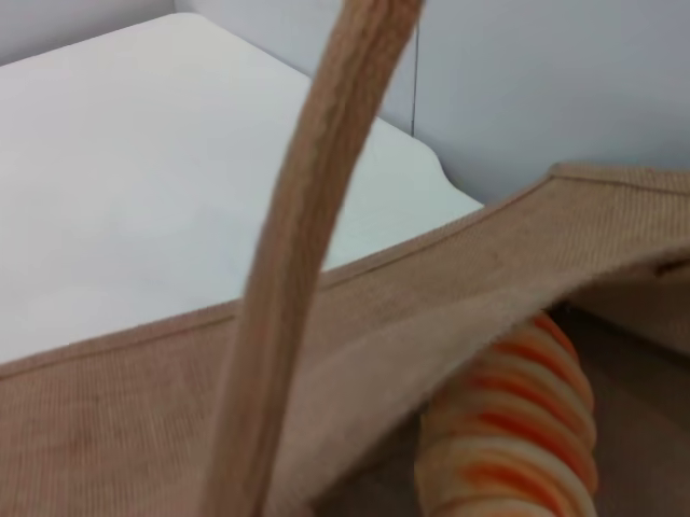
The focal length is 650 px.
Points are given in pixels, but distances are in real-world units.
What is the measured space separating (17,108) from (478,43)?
1.375 feet

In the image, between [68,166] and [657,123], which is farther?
[68,166]

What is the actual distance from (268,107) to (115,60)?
0.643 feet

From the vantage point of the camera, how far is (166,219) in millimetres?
463

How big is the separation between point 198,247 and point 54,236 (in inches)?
4.06

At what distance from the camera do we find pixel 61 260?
1.426 feet

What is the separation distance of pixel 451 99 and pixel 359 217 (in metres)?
0.115

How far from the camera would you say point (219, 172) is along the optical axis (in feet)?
1.661

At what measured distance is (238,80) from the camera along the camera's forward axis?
0.625m

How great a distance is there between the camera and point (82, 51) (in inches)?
27.09

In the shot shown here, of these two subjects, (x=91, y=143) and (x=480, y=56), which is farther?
(x=91, y=143)

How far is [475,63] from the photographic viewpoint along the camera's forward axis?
1.479ft

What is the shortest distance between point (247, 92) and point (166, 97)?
0.242ft

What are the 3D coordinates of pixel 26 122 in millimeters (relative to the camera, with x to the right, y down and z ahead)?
(-285, -121, 577)

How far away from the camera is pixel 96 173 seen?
20.13 inches

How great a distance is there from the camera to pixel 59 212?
47.5 centimetres

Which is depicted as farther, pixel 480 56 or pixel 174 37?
pixel 174 37

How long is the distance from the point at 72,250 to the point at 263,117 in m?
0.205

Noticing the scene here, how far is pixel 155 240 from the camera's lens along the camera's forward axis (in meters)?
0.447

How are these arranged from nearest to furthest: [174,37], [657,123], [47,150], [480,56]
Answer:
[657,123]
[480,56]
[47,150]
[174,37]

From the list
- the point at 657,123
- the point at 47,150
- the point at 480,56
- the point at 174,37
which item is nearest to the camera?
the point at 657,123

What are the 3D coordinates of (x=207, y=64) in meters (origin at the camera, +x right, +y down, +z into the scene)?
(-0.144, -0.195, 0.653)

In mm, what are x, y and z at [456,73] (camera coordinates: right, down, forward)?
(75, -134, 470)
